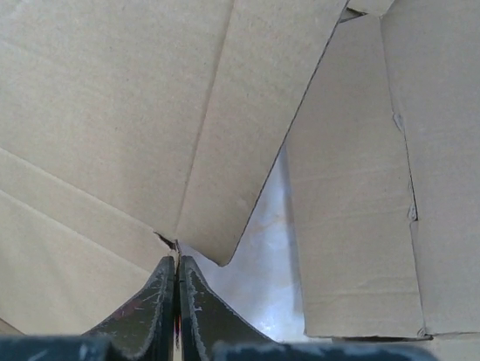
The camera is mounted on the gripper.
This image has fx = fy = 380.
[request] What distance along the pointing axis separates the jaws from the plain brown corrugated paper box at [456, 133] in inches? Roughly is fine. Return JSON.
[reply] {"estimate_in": 3}
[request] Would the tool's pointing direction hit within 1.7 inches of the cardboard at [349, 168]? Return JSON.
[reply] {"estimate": false}
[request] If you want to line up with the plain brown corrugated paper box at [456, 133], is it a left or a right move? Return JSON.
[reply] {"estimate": "right"}
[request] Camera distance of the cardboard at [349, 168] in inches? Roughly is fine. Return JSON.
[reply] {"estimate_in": 8}
